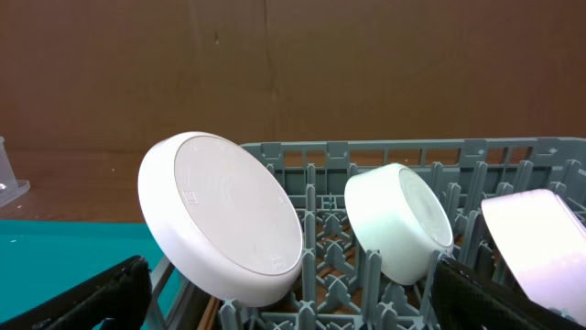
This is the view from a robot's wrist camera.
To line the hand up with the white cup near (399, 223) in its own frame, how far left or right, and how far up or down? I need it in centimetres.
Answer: Right: 8.8 centimetres, then down: 7.3 centimetres
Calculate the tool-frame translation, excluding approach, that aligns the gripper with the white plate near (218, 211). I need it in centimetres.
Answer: Left: 5.9 centimetres, then down: 6.3 centimetres
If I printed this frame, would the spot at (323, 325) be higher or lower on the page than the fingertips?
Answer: Lower
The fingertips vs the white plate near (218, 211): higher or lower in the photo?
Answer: Lower
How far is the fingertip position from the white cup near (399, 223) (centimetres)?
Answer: 17.3 centimetres
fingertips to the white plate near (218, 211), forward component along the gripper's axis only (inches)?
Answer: 5.1 inches
